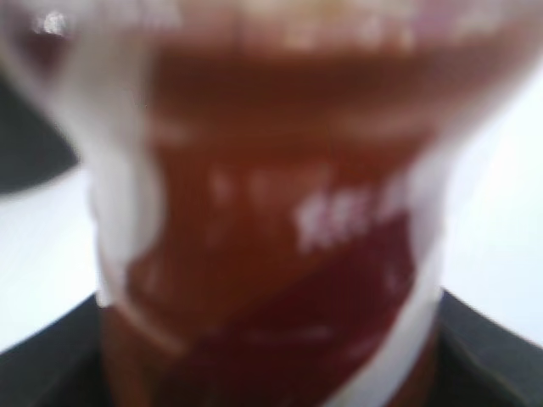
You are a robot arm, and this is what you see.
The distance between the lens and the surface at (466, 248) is 159 mm.
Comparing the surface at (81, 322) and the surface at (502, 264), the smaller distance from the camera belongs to the surface at (81, 322).
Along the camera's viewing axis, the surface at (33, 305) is 145 mm out.
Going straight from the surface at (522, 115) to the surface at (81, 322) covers 216 mm.
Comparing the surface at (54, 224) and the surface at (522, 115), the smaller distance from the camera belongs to the surface at (54, 224).
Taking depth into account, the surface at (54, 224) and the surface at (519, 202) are 190 mm apart.
